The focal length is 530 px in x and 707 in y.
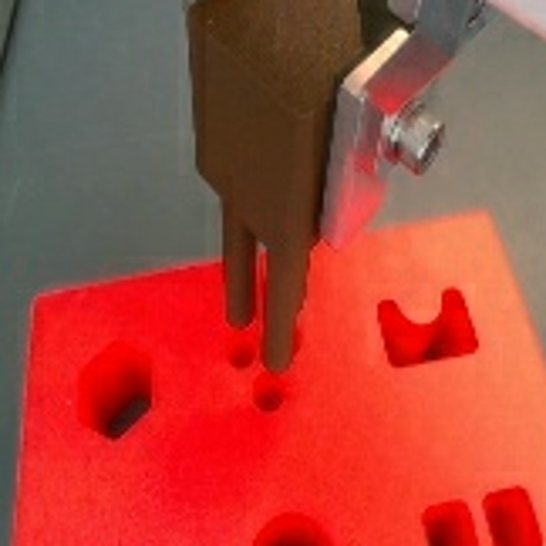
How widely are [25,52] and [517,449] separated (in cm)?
39.0

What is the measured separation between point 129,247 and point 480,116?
24.6cm

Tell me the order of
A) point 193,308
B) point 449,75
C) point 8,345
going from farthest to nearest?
point 449,75, point 8,345, point 193,308

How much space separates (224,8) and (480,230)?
0.612ft

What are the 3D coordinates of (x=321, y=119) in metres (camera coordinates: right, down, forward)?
(0.011, -0.026, 0.119)

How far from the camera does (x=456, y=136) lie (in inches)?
14.21

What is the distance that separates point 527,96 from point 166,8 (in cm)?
27.7

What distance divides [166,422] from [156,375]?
0.018 m

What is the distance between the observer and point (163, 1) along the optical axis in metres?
0.424

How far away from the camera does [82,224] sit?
33.1 centimetres

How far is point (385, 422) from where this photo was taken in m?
0.226

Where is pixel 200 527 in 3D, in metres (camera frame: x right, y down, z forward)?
(-0.029, 0.075, 0.208)

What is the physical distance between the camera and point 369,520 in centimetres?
20.9

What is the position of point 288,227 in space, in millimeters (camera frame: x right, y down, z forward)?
(4, -9, 135)

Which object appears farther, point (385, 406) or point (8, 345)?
point (8, 345)

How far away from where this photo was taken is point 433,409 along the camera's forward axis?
0.228 meters

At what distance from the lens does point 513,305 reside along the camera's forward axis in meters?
0.250

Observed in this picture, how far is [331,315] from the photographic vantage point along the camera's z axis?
24.7cm

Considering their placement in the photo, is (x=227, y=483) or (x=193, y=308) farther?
(x=193, y=308)

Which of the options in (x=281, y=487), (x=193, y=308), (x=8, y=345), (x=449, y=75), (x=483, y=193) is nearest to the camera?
(x=281, y=487)

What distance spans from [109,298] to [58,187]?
12.4 centimetres

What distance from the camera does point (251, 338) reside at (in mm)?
244

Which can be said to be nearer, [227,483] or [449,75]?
[227,483]
